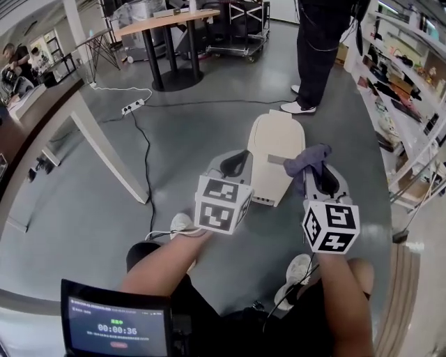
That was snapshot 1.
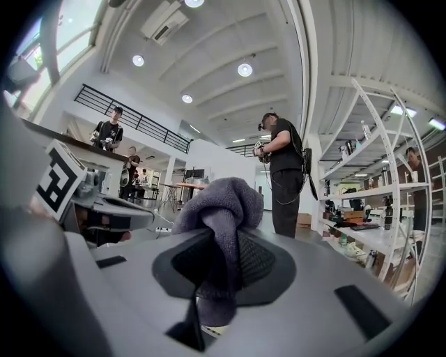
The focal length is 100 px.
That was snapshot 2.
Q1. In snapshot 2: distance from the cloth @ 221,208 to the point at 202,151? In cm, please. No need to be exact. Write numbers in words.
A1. five hundred fifty centimetres

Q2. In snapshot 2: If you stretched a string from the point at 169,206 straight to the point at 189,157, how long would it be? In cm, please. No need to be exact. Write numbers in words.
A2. three hundred eleven centimetres

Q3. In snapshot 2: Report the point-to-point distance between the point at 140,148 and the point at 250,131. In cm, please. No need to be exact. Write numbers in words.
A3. seven hundred twenty-four centimetres

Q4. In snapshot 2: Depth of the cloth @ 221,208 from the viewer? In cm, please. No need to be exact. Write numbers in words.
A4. ten centimetres

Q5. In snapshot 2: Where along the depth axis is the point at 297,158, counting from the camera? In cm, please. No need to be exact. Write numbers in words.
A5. eighty-seven centimetres

